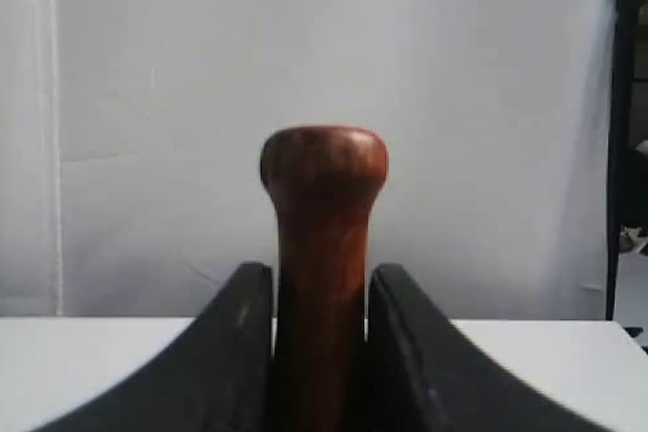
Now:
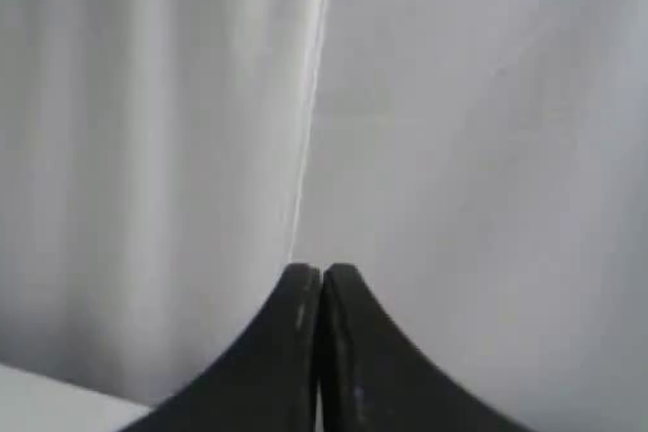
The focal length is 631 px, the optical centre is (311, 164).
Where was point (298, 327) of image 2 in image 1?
on the gripper
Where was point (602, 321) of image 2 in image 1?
[399, 111]
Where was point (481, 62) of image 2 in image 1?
out of view
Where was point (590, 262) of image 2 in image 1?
[383, 50]
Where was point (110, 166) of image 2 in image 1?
out of view
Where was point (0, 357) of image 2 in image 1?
out of view
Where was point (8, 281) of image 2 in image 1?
out of view
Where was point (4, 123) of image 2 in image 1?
out of view
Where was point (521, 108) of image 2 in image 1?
out of view
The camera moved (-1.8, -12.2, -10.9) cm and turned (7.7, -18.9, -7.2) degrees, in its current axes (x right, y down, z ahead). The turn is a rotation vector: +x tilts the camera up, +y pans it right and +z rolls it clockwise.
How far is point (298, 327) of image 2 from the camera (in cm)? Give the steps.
Match in image 1: it moves with the camera, so can't triangulate
Depth ≈ 9.6 cm
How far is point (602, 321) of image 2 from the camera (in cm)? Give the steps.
Match in image 1: (399, 111)
Lens distortion: small
With the camera's turn undone = (399, 111) rotated by (-7.7, 18.9, 7.2) degrees = (631, 222)
Shift in y = 222 − 321 = -99 px
Pixels from centre = 222 − 164 = 58 px
Depth = (focal length × move down − pixels from centre × move ahead) / shift = (631 × (-12.2) − 58 × (-10.9)) / (-99) = (-7698.2 − (-632.2)) / (-99) = -7066 / (-99) = 71.4 cm
